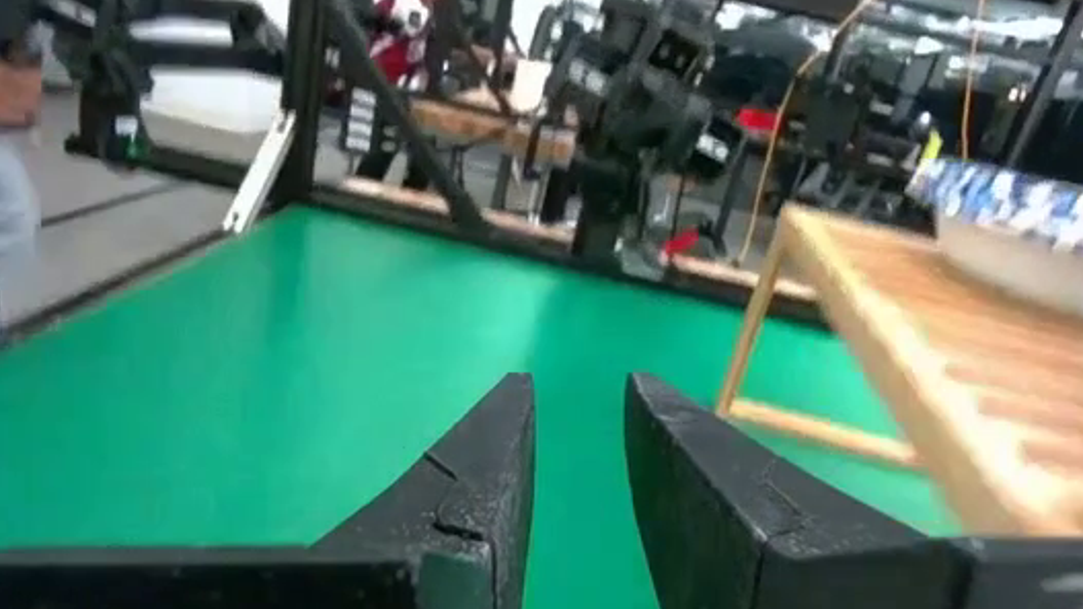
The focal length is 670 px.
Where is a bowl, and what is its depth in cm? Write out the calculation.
Position in the image: (1057, 239)
Edge pixels: (1025, 299), (1053, 181)
Size in pixels = sqrt((1053 - 1025)^2 + (299 - 181)^2) = 121 px
Physical size: about 5.7 cm
Distance from the camera = focal length * physical size / size in pixels = 670 * 5.7 / 121 = 31.6 cm
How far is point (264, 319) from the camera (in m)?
0.519
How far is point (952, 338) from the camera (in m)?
0.241
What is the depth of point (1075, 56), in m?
4.566
